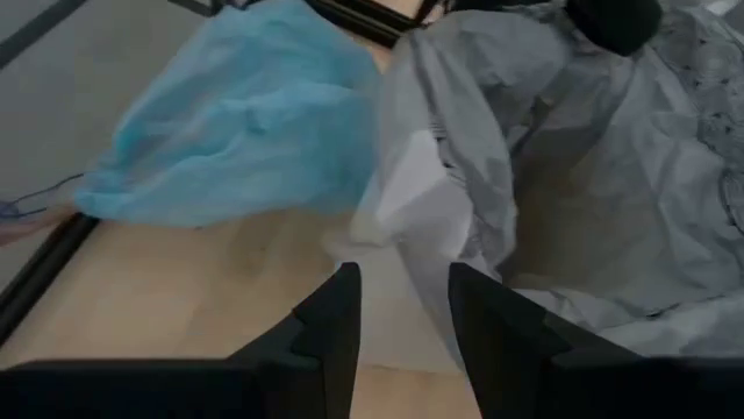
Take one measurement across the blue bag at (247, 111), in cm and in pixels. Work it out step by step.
Real size ≈ 20.7 cm
Endpoints: (120, 125), (371, 98)
Size in pixels = √((371 − 120)² + (125 − 98)²) = 252 px
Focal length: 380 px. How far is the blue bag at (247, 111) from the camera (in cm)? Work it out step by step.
Depth = focal length × real size ÷ size in pixels = 380 × 20.7 ÷ 252 = 31.2 cm
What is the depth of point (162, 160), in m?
0.307
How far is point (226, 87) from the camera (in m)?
0.313
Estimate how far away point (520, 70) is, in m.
0.236
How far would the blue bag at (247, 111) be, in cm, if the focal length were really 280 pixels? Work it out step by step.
Depth = focal length × real size ÷ size in pixels = 280 × 20.7 ÷ 252 = 23.0 cm
